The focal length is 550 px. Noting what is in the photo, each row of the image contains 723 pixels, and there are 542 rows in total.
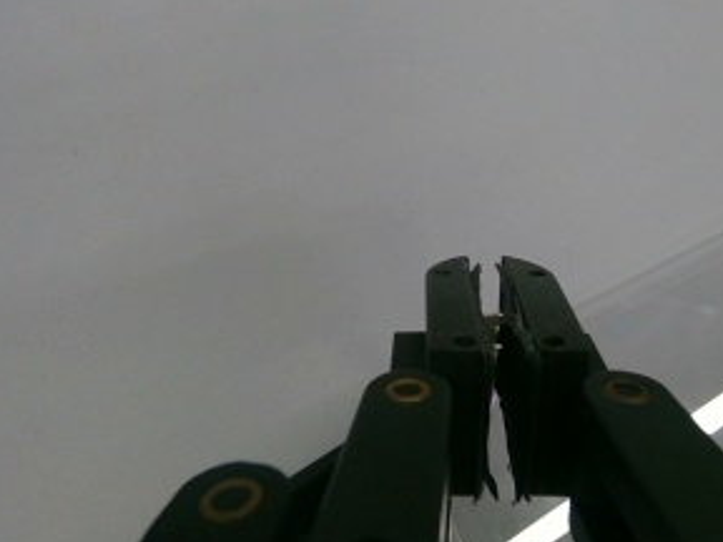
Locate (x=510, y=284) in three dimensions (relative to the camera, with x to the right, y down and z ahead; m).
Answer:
(0.027, 0.002, 0.096)

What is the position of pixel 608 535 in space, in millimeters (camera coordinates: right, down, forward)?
(31, 33, 64)

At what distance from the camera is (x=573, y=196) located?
0.165 meters

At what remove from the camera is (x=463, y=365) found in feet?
0.257

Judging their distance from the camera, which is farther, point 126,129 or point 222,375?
point 126,129

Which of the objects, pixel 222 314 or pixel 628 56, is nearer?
pixel 222 314

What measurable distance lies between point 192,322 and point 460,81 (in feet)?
0.368

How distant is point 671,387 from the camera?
0.478 feet

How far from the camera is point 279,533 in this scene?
0.056 m

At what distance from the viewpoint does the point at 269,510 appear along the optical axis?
5.8 cm

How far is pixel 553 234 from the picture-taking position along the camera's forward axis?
16.1 cm

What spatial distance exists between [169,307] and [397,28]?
0.116 meters

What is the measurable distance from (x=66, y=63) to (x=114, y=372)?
0.098 m

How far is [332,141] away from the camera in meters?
0.170

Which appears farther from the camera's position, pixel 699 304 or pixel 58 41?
pixel 58 41

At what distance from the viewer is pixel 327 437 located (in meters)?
0.141

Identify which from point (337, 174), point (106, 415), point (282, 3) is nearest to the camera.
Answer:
point (106, 415)

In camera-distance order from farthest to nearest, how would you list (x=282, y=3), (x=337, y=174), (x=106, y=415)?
1. (x=282, y=3)
2. (x=337, y=174)
3. (x=106, y=415)

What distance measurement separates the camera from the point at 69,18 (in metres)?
0.183

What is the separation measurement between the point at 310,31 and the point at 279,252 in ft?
0.257

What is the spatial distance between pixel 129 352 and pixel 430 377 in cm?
10.0

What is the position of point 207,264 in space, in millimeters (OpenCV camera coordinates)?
(-42, -2, 156)

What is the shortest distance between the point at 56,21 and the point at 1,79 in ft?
0.082
